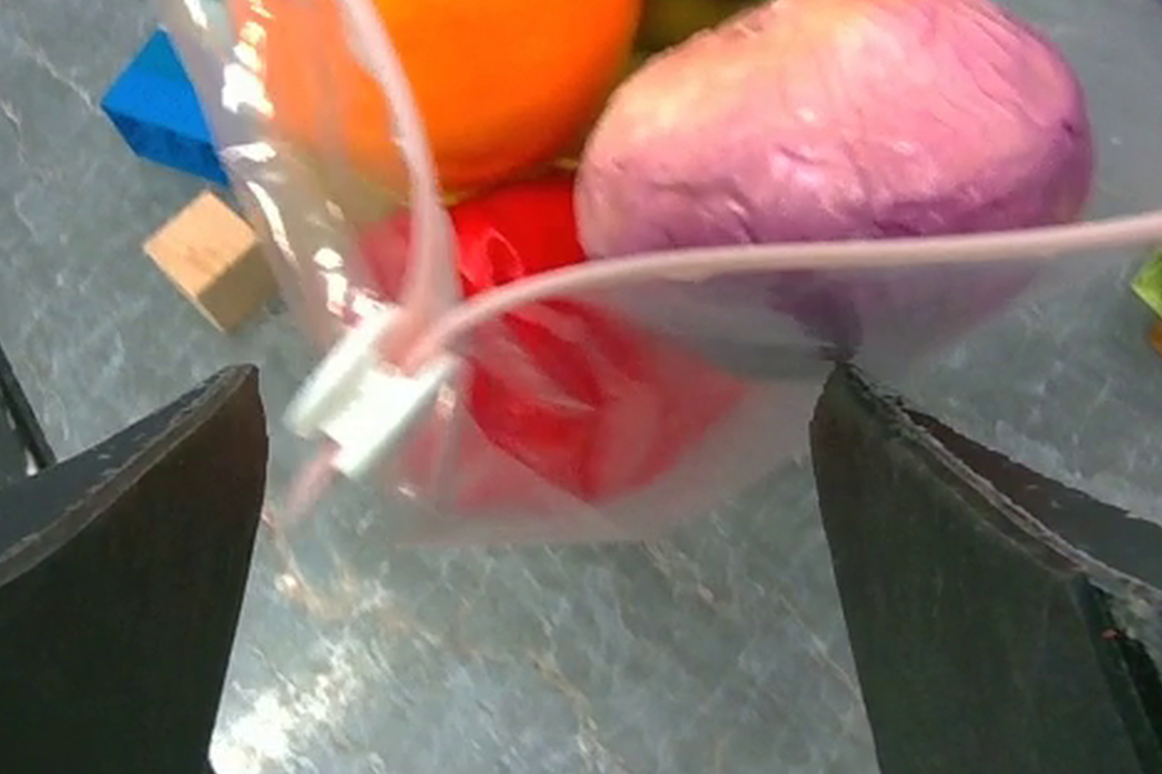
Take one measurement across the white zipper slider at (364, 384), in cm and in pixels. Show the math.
Actual span: about 1.0 cm
Endpoints: (330, 354), (411, 427)
Apparent span = sqrt((411 - 330)^2 + (427 - 354)^2) = 109 px
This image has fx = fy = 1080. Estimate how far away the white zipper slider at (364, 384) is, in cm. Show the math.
Depth = focal length * actual span / apparent span = 1080 * 1.0 / 109 = 9.9 cm
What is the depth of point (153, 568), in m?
0.105
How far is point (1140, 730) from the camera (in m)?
0.066
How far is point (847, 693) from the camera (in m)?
0.298
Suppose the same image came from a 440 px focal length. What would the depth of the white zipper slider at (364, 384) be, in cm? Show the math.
Depth = focal length * actual span / apparent span = 440 * 1.0 / 109 = 4.0 cm
